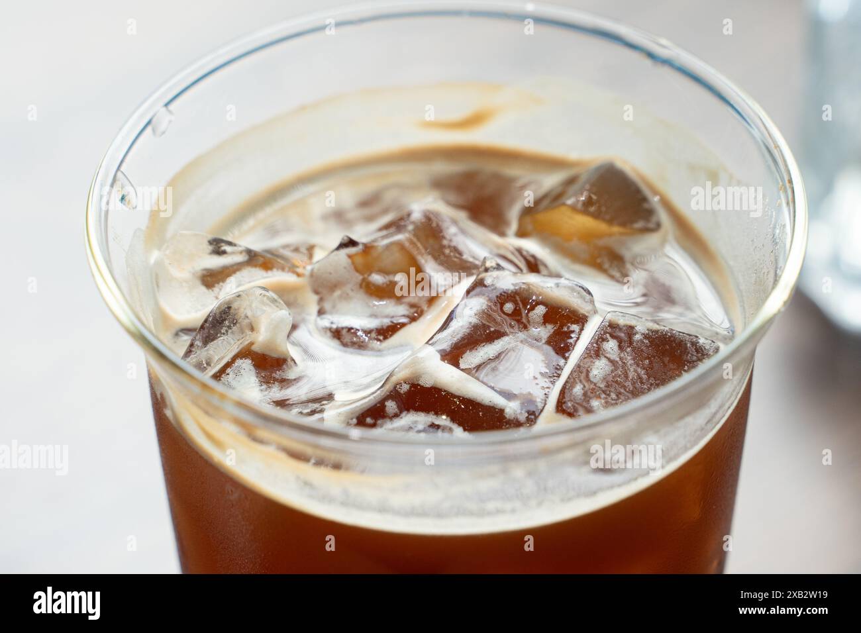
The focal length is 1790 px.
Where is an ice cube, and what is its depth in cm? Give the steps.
Location: (490, 355)
Edges: (359, 424), (586, 289)
Span in the image = √((586 - 359)² + (424 - 289)²) = 264 px
Actual span ≈ 3.4 cm
Distance = focal length · actual span / span in the image = 1790 · 3.4 / 264 = 23.1 cm
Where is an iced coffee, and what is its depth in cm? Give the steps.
Location: (445, 353)
Edges: (157, 383), (729, 336)
Span in the image = √((729 - 157)² + (383 - 336)²) = 574 px
Actual span ≈ 7.8 cm
Distance = focal length · actual span / span in the image = 1790 · 7.8 / 574 = 24.3 cm
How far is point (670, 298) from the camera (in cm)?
25.8
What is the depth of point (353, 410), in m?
0.224
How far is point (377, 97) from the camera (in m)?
0.286
